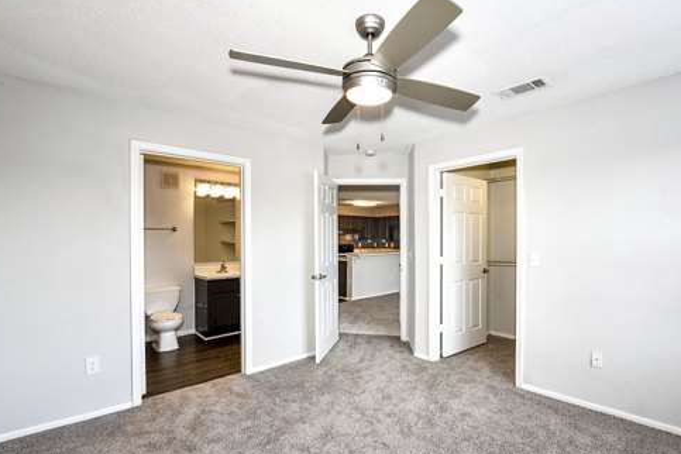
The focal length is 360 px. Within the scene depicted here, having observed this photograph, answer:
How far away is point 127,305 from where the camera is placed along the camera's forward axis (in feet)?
9.31

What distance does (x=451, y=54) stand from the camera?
208 cm

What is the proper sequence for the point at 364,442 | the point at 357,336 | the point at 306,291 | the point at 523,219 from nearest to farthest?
the point at 364,442, the point at 523,219, the point at 306,291, the point at 357,336

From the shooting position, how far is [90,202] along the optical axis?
272 centimetres

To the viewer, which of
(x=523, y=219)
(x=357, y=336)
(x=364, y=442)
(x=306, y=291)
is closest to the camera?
(x=364, y=442)

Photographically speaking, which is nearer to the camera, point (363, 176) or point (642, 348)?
point (642, 348)

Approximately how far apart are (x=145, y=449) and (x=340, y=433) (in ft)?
3.90

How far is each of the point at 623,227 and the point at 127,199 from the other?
3.62 meters

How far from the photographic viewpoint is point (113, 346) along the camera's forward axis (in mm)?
2775

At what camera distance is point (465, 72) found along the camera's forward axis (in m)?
2.29

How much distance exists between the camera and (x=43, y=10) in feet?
6.01

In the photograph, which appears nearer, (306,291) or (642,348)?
(642,348)

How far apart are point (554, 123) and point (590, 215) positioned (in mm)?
776

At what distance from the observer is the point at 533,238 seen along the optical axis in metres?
2.93

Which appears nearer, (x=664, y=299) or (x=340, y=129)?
(x=664, y=299)

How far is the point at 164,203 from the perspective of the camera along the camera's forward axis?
4.76 meters

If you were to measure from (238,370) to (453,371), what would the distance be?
81.5 inches

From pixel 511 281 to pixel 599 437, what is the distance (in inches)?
97.1

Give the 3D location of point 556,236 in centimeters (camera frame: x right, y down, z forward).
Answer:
(172, 8, 280)

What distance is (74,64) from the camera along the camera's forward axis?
7.65 feet

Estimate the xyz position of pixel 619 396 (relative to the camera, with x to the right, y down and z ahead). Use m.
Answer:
(1.99, 1.21, 2.42)

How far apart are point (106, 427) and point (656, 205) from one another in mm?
3991

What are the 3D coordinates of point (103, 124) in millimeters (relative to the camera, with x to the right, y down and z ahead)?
(-1721, -739, 2800)
